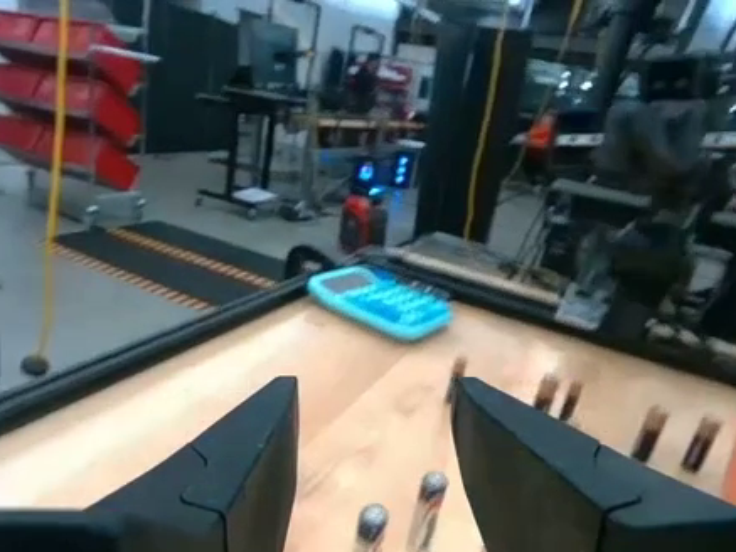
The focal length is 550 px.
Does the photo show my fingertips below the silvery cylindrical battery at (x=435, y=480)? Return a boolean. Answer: false
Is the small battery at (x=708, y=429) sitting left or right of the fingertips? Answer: right
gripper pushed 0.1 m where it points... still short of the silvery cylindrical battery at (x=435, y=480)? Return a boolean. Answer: true
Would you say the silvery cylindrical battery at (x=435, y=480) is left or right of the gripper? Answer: right
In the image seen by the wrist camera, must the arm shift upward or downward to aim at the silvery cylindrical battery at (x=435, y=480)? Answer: down
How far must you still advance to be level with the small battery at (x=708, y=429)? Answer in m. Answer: ~0.281 m
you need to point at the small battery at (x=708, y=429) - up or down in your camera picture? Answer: down
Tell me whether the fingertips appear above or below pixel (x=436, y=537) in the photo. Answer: above
